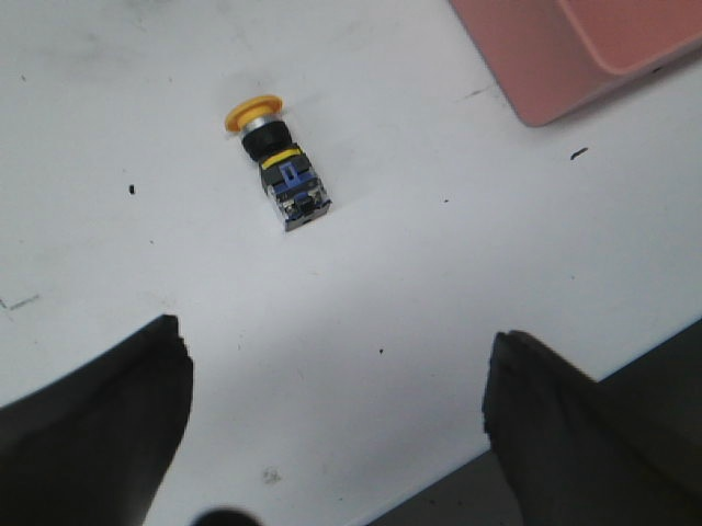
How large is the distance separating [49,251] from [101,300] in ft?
0.136

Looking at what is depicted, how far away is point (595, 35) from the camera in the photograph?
1.265ft

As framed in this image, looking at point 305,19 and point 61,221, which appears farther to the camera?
point 305,19

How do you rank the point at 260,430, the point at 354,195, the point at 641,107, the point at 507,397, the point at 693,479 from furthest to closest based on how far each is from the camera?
the point at 641,107 > the point at 354,195 > the point at 260,430 > the point at 507,397 > the point at 693,479

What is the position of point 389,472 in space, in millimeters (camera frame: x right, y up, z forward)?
(22, -136, 314)

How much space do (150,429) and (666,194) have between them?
14.90 inches

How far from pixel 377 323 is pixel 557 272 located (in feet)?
0.405

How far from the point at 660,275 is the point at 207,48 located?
0.334 meters

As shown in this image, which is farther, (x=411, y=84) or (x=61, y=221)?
(x=411, y=84)

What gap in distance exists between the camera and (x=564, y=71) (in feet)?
0.985

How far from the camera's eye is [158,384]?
100 millimetres

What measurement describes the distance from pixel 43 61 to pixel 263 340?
220 mm

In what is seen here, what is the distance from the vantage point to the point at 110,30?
0.346m

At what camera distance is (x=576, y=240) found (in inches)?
14.06

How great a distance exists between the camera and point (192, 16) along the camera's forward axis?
1.166ft

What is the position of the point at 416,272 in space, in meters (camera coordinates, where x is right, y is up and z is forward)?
(0.041, -0.021, 0.339)

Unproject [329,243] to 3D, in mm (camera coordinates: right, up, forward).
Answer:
(-14, -3, 336)

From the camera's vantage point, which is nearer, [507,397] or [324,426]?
[507,397]

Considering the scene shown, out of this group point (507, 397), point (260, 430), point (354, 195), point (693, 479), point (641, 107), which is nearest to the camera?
point (693, 479)

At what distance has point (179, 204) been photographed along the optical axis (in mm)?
329

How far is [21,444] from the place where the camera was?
66mm

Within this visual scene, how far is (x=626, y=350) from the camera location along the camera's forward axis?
34.7 cm

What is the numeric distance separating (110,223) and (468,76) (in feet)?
0.825
